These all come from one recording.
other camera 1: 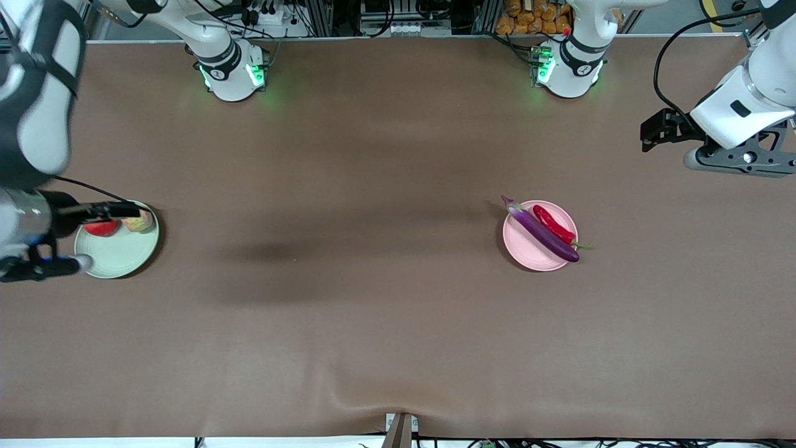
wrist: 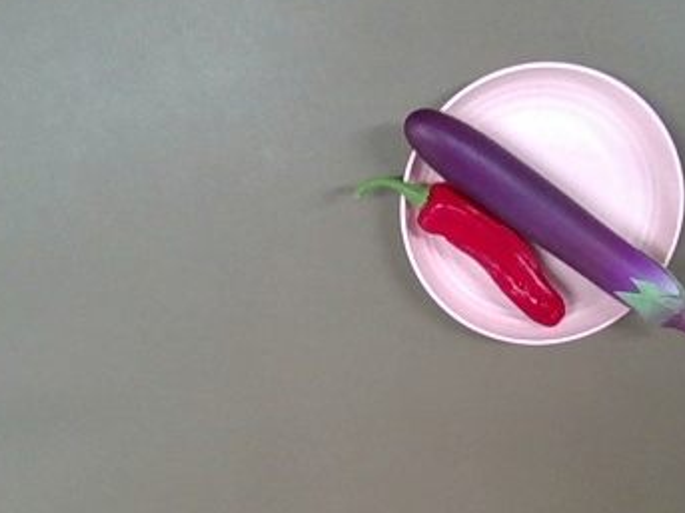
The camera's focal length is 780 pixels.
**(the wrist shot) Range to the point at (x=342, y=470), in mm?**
631 millimetres, roughly.

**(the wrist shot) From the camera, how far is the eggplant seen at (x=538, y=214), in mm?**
Depth: 518 millimetres.

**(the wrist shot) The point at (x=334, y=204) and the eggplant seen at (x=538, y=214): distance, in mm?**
Somewhere around 154 millimetres.

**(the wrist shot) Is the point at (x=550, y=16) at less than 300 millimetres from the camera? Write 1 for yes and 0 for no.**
0

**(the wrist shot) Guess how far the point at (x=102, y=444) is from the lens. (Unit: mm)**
651 millimetres or so.

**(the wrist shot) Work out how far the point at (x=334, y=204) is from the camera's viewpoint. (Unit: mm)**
Approximately 588 millimetres.

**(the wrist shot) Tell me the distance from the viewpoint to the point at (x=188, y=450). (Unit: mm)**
Roughly 643 millimetres from the viewpoint.

